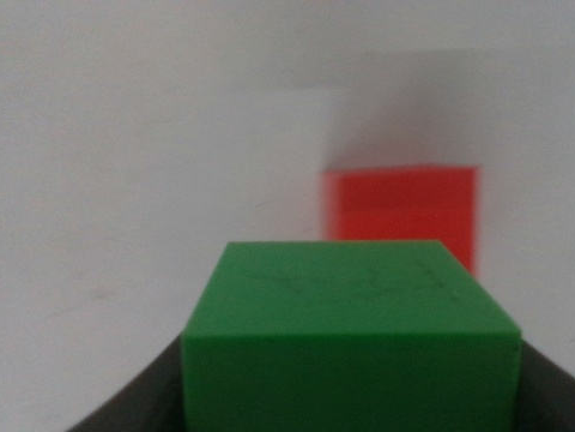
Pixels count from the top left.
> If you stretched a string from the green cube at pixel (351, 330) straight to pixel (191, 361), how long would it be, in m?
about 0.027m
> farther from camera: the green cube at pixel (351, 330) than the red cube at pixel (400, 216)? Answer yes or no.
no
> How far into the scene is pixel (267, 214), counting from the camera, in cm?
about 23.6cm
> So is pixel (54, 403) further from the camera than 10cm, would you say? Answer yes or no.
yes
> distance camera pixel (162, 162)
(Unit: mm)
about 230mm
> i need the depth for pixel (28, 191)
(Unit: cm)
about 22.8cm
